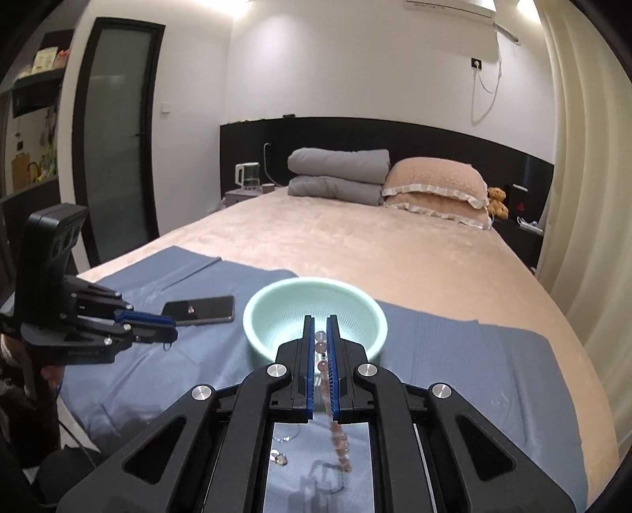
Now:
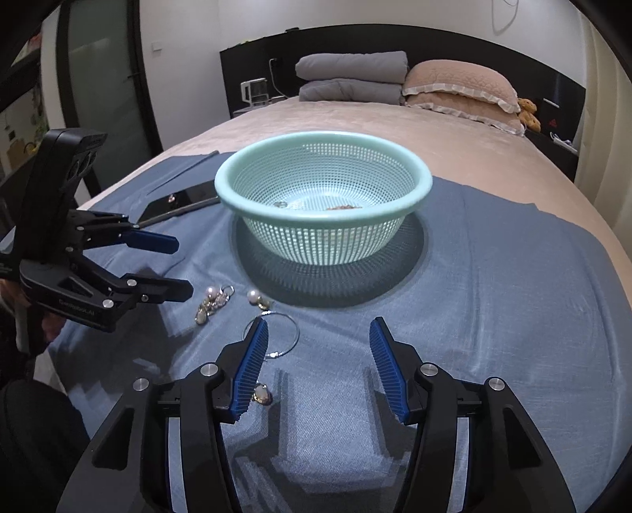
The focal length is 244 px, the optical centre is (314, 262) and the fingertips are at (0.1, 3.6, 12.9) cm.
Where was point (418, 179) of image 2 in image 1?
[378, 328]
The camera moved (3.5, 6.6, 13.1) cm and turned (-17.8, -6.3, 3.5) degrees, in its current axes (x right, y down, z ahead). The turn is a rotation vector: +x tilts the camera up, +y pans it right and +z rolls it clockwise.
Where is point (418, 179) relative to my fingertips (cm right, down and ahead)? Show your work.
Match in image 1: (378, 328)
Lens distortion: too large to triangulate
Estimated depth ~ 20.4 cm
Right of the camera ~ 9.7 cm
Down from the camera ~ -7.7 cm
Offset = (right, down, depth) - fingertips = (9.7, -7.7, 20.4) - (0.1, 3.6, 12.9) = (9.6, -11.3, 7.5) cm
Between the fingers? no
